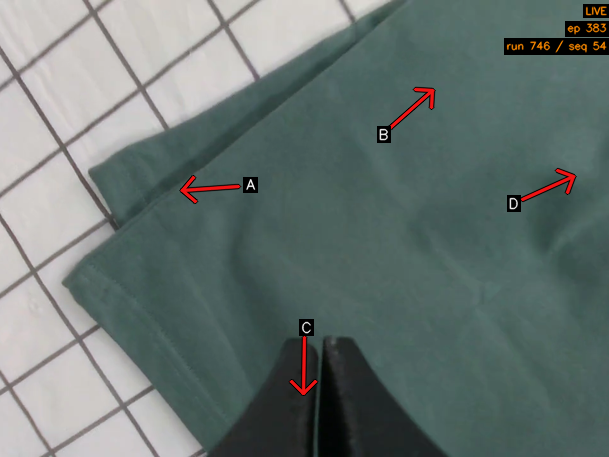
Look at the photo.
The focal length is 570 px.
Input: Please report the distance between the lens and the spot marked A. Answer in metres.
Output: 0.267 meters
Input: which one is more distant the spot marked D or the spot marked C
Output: the spot marked D
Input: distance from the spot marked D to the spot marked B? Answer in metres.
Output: 0.070 meters
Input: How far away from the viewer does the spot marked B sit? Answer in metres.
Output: 0.242 meters
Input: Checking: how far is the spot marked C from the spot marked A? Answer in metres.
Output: 0.191 meters
